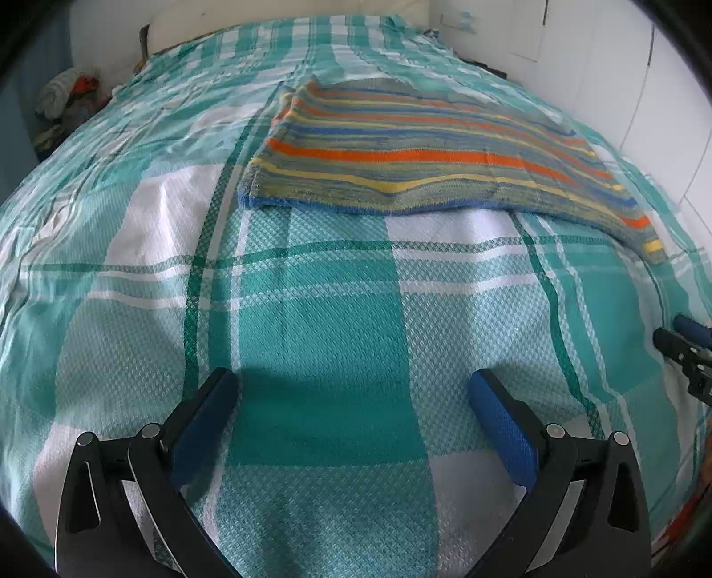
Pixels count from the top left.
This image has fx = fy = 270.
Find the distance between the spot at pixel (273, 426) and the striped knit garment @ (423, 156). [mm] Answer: 177 mm.
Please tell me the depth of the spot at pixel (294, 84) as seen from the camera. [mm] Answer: 309 mm.
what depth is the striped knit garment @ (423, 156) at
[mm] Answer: 164 mm.
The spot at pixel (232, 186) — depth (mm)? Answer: 139 mm.
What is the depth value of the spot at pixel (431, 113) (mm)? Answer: 225 mm.
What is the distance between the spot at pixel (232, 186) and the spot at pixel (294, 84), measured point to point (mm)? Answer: 299 mm.
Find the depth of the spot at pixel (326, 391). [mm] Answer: 93 mm.
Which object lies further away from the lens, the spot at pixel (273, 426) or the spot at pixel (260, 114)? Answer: The spot at pixel (260, 114).
